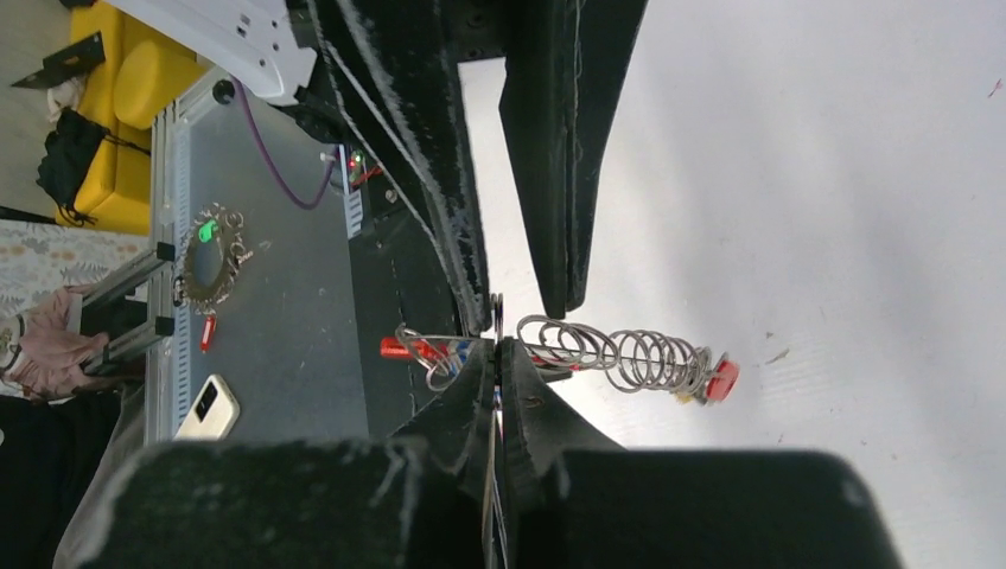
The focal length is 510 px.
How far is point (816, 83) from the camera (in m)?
0.38
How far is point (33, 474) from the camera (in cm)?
84.0
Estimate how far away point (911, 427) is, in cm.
31.5
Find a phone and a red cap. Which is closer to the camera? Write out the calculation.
Phone: pixel (211, 417), depth ≈ 67.0 cm
Red cap: pixel (721, 384), depth ≈ 37.1 cm
Comparison: 37.1 < 67.0
Closer: red cap
